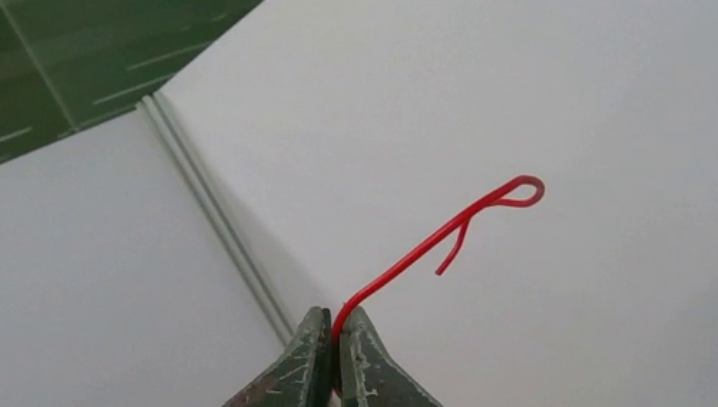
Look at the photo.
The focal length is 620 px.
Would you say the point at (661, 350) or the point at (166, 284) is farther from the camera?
The point at (166, 284), I'd say.
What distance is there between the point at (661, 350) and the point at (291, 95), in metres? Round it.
My estimate is 0.57 metres.
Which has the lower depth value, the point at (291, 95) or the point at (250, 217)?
Should be the point at (291, 95).
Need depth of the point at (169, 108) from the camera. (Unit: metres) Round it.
The point at (169, 108) sits about 1.07 metres away.
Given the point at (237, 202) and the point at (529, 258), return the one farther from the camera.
The point at (237, 202) is further away.
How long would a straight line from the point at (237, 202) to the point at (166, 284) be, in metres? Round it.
About 0.18 metres apart.
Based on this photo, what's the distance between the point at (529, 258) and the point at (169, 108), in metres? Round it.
Around 0.66 metres, point to point.
